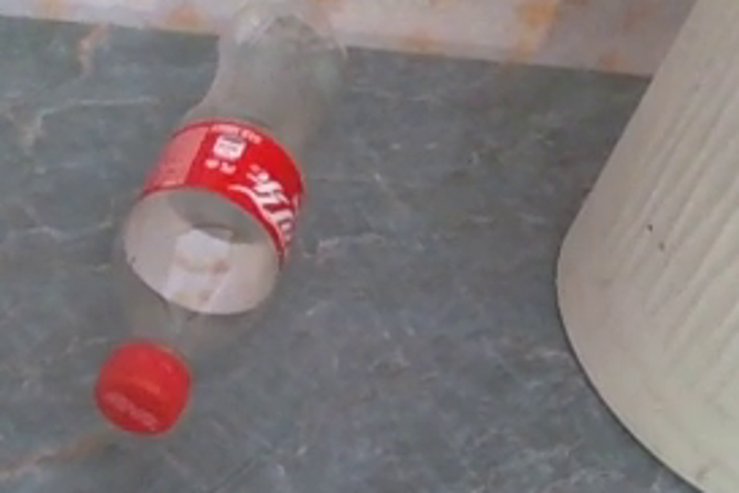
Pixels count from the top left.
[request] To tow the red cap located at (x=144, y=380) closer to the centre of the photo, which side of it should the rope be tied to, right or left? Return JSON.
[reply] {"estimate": "right"}
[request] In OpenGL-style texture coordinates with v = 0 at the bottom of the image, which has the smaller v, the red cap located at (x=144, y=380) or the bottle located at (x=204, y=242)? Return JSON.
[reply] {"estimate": "the red cap"}
